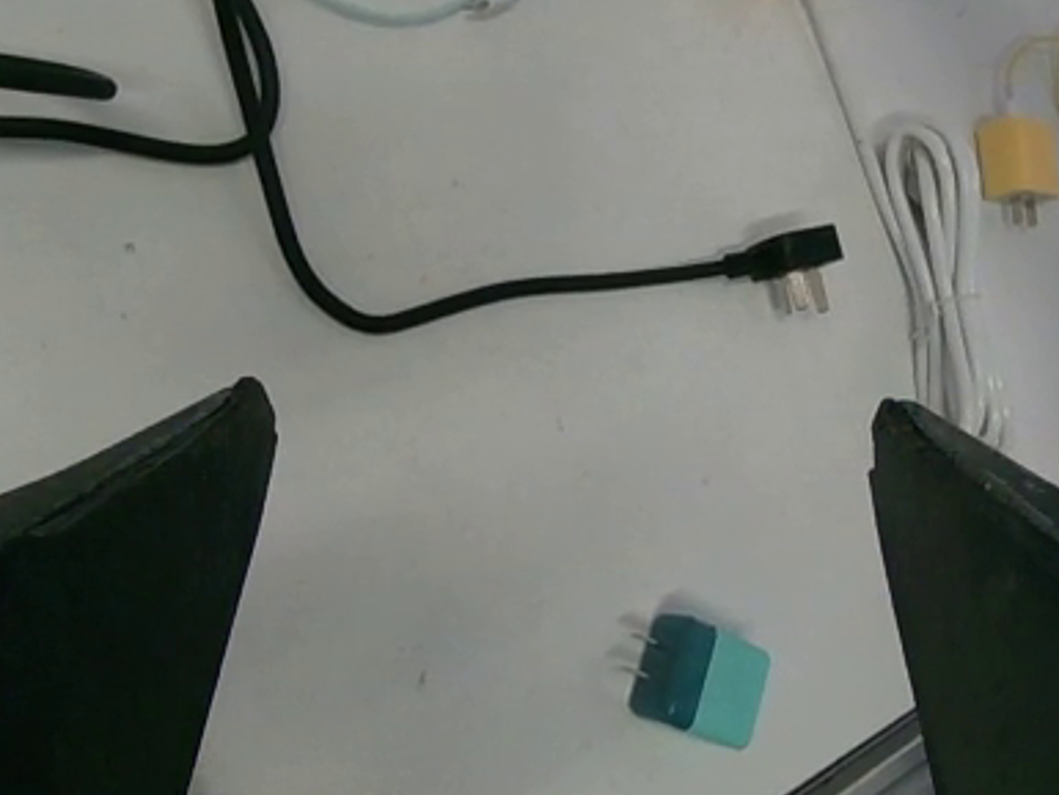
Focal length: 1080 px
Sweeping the teal adapter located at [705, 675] closer to the yellow plug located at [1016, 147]: fingers go on which side of the teal adapter, right or left, in the camera view?
Left

Knock the yellow plug into the teal adapter: which way does the teal adapter go on camera, left or right?
Left

Scanning this photo from top to bottom, which do you reach first, the yellow plug or the teal adapter?
The yellow plug

If a horizontal line sweeps down the photo from its top edge, which would it touch first, the teal adapter or the yellow plug?
The yellow plug

